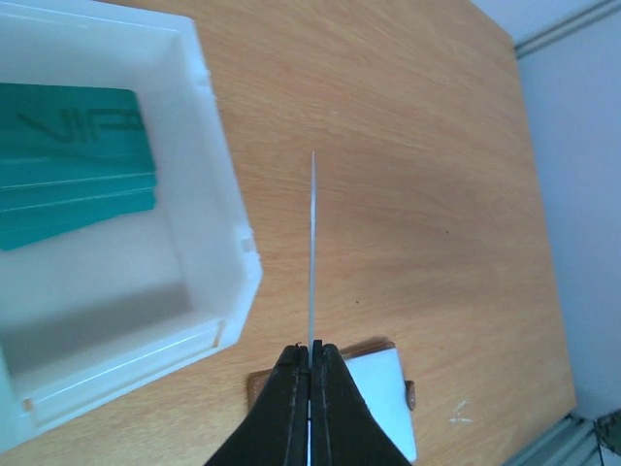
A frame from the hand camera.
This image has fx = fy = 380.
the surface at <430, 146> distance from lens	48 centimetres
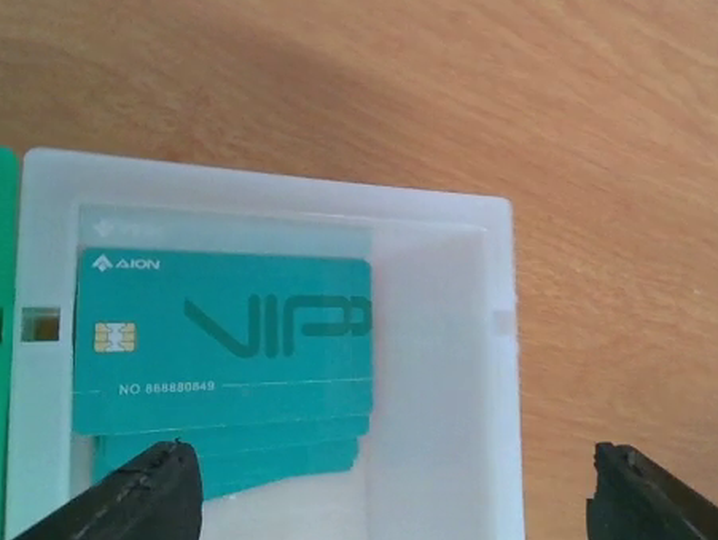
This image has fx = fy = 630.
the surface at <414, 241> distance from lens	18 centimetres
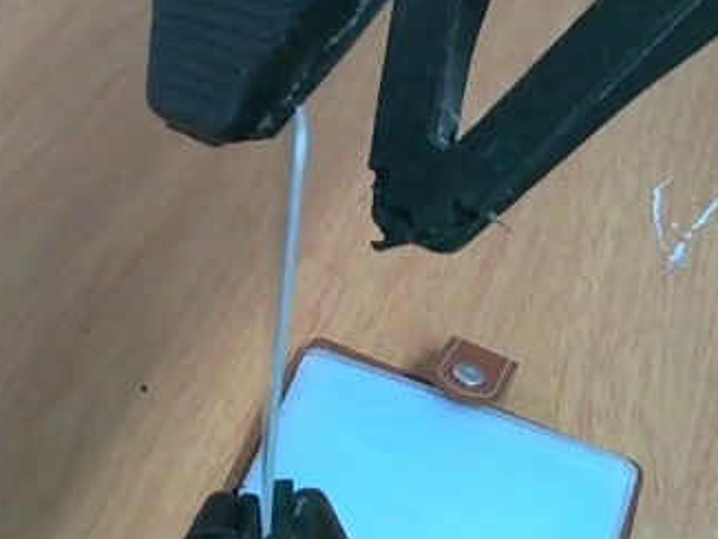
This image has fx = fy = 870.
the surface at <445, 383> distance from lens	25 centimetres
